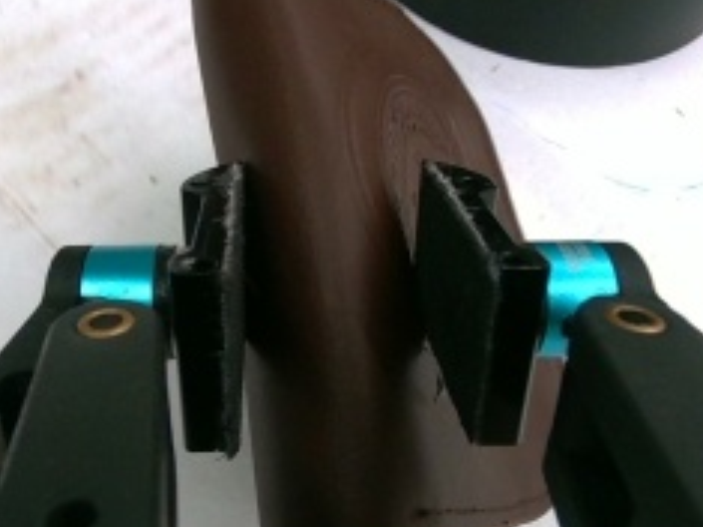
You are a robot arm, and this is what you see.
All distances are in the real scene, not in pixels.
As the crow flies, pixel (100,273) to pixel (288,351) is 3.1 centimetres.
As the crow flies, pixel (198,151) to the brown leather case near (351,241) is 9.7 centimetres.
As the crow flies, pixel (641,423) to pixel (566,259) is 3.1 centimetres.
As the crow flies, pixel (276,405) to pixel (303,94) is 5.3 centimetres.
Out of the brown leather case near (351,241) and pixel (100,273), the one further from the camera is the brown leather case near (351,241).
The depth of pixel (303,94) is 11.3 centimetres.
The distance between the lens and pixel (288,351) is 10.0 centimetres.
